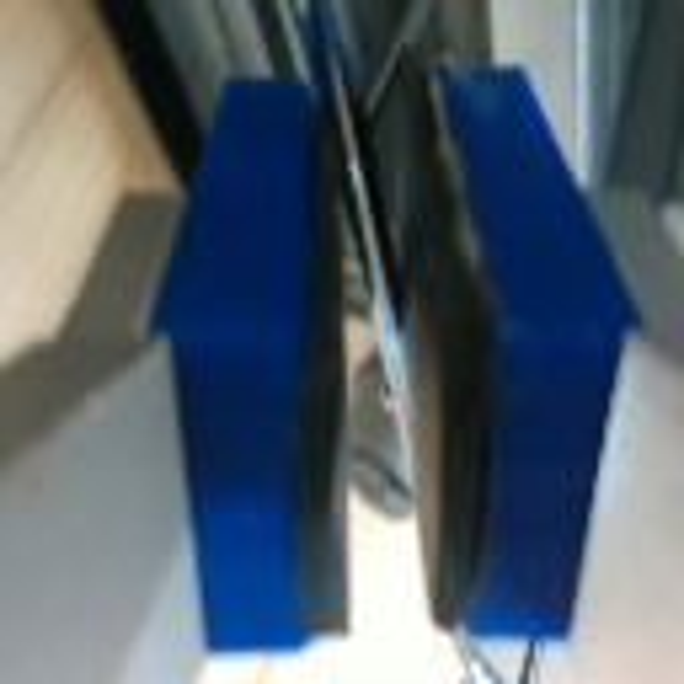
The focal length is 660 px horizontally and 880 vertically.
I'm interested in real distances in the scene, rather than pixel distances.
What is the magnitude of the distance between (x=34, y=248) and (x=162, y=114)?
0.130 ft

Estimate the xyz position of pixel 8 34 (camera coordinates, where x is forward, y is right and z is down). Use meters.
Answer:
(0.143, -0.072, -0.049)

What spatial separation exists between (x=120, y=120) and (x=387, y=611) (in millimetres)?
279

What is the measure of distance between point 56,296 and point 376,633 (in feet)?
0.879

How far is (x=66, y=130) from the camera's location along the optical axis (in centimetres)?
15.8

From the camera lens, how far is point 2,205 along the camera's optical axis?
147 millimetres

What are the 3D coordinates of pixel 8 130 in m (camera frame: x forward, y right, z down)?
(0.146, -0.073, -0.034)

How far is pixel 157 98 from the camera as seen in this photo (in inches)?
6.55

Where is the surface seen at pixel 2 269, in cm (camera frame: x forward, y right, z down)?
(14.9, -7.6, -1.2)

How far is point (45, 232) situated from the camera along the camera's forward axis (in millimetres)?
157

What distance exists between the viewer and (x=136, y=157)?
0.578 ft

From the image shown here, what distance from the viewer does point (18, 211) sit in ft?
0.494

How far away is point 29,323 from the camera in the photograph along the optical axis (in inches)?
6.16

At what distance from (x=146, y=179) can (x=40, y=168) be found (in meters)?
0.031

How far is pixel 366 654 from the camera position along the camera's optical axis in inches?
14.57

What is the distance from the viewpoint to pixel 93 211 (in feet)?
0.549
